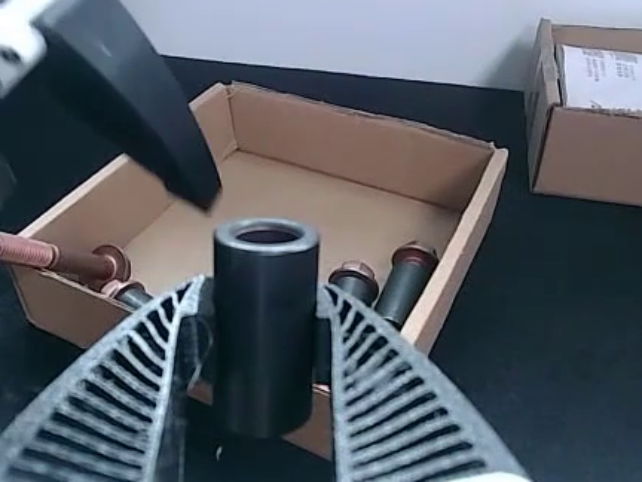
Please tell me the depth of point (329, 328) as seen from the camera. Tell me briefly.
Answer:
The depth at point (329, 328) is 12.3 cm.
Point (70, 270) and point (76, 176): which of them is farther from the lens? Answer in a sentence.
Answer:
Checking point (70, 270) against point (76, 176), the farther from the camera turns out to be point (76, 176).
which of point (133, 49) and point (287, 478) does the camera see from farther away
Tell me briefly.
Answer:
For point (133, 49) versus point (287, 478), the deeper object is point (287, 478).
